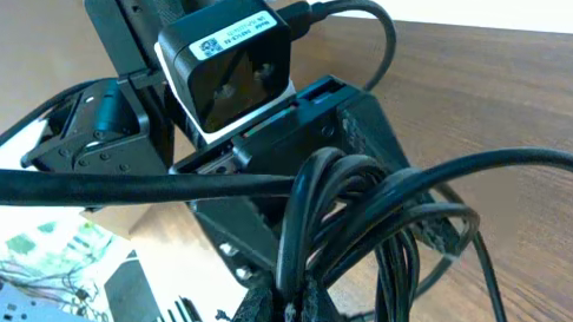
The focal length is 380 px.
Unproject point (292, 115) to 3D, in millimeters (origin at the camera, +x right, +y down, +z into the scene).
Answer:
(3, -22, 184)

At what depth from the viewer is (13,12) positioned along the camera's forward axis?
0.740 metres

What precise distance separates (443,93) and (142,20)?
584mm

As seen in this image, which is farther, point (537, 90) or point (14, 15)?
point (14, 15)

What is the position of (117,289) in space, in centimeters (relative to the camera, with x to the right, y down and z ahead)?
(-103.5, 78.6, 233.6)

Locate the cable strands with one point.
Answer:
(386, 208)

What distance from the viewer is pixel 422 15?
797 mm

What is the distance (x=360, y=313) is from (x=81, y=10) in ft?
2.605

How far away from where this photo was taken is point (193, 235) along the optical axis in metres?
0.843

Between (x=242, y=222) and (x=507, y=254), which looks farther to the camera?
(x=507, y=254)

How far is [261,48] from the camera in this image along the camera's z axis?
143mm

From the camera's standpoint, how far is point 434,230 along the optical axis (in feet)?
0.509

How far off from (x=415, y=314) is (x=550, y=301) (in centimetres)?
14.7

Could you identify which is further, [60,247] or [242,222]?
[60,247]

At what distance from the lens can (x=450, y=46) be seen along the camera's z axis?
718 mm

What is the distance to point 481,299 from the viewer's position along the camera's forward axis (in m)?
0.448

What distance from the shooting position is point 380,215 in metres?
0.104

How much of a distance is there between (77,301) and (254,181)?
117.23 inches
